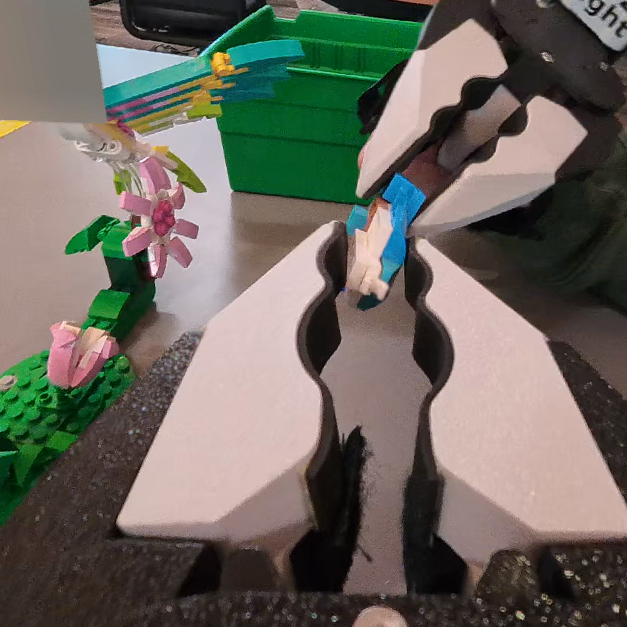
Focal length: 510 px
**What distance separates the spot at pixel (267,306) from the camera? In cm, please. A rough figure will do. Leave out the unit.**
10

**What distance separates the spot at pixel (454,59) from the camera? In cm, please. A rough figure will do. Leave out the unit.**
17

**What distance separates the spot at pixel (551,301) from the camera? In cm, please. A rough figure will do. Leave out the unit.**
32

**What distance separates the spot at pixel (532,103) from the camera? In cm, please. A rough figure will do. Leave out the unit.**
18

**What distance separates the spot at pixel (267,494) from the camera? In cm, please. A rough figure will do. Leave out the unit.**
7

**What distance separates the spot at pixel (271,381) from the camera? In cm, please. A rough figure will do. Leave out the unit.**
9

